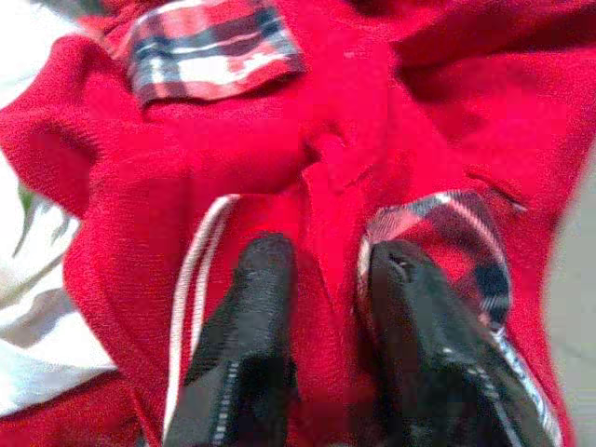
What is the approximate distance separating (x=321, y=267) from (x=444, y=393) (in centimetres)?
4.3

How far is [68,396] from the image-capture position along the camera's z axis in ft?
0.37

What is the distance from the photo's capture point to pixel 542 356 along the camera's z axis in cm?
10.6

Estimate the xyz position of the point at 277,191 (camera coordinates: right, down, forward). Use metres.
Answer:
(-0.007, -0.010, 0.118)

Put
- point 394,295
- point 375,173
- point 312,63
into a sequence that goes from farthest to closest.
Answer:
point 312,63 > point 375,173 > point 394,295

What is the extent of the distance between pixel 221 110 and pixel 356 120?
2.25 inches

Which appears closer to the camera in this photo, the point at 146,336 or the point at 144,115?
the point at 146,336

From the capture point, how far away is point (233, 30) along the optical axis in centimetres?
16.4

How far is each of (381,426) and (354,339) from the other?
2.0cm

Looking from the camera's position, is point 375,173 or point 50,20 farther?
point 50,20

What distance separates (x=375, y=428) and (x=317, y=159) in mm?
75

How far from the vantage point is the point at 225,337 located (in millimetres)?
63

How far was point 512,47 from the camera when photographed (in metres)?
0.14

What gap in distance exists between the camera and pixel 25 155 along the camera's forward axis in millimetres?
96

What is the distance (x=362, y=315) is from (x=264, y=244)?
0.03m

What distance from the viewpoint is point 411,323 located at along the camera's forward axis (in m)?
0.07

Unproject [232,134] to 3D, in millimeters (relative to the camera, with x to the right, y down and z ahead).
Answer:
(-22, -28, 120)

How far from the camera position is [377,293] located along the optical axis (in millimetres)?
89

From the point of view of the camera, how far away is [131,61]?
0.16 meters

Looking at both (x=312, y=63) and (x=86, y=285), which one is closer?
(x=86, y=285)

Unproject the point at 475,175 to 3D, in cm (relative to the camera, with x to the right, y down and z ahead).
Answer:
(5.9, -1.6, 12.6)

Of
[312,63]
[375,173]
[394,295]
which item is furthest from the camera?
[312,63]

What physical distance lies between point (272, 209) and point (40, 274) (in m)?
0.07
